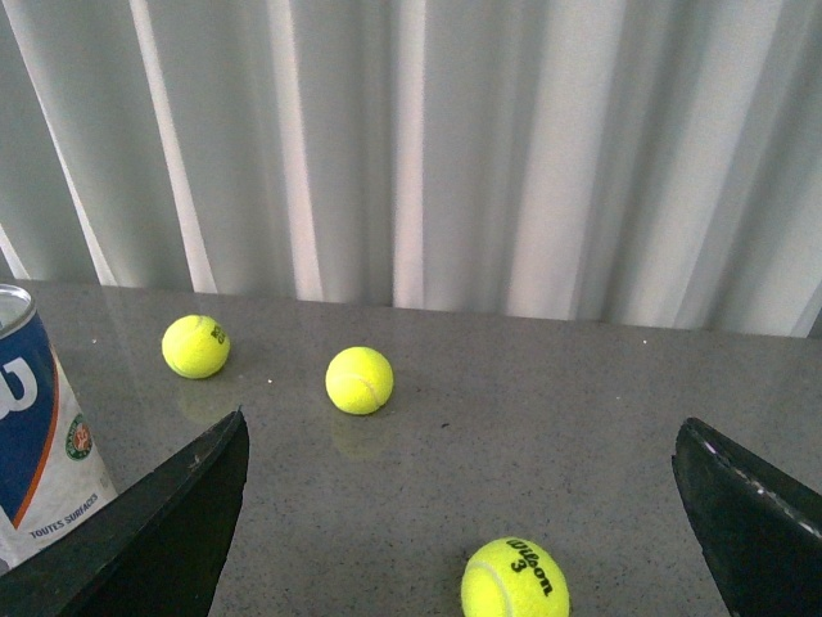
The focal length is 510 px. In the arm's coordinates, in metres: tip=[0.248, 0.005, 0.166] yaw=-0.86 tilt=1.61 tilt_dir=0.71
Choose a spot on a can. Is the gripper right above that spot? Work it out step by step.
Can: pixel (39, 438)
Spot straight below the gripper: below the image
Offset right in the image ≈ -0.205 m
Offset up in the image ≈ 0.125 m
Image right, in the arm's axes = (cos(yaw), sin(yaw)) = (cos(-0.86), sin(-0.86)) = (0.652, -0.758)
Image up, in the arm's axes = (-sin(yaw), cos(yaw)) = (0.758, 0.652)
Move = offset right · image right + offset up · image up = -0.205 · (0.652, -0.758) + 0.125 · (0.758, 0.652) = (-0.039, 0.237) m
Target = tip + move = (0.248, 0.005) + (-0.039, 0.237) = (0.209, 0.242) m
Distance to move = √((-0.039)² + 0.237²) = 0.240 m
Lined up (within 0.02 m)? 0.240 ≥ 0.02, so no
